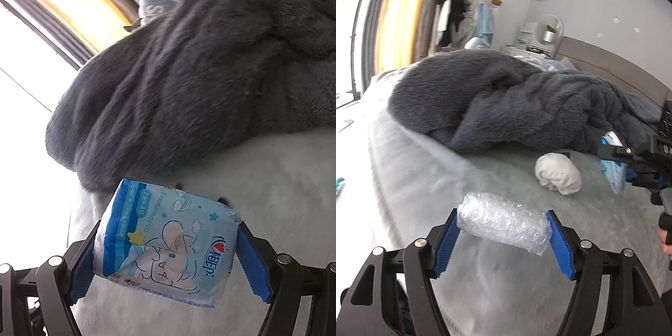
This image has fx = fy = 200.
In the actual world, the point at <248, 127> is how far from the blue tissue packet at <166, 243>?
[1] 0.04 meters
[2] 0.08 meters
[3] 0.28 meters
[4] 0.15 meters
4
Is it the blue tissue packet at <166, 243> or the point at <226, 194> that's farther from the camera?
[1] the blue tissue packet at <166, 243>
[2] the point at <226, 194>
2
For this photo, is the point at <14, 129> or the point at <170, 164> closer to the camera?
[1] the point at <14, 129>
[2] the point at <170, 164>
2
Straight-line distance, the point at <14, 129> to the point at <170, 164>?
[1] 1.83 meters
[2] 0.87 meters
1
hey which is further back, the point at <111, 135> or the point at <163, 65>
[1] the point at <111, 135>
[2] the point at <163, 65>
1
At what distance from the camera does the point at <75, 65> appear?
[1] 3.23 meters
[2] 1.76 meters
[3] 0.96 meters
2
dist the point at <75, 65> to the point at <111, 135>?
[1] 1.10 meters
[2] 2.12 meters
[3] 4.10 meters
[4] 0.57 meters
2
